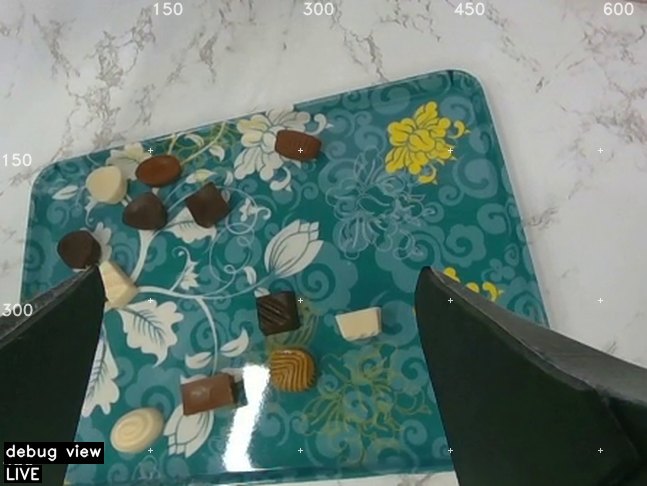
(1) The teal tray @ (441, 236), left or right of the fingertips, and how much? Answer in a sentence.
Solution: Measured sideways from the fingers, the position of the teal tray @ (441, 236) is 12.3 centimetres right.
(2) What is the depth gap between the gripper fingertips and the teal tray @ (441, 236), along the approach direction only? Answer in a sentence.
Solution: The forward offset of the teal tray @ (441, 236) from the gripper's fingertips along the gripper's pointing direction is 15.1 centimetres.
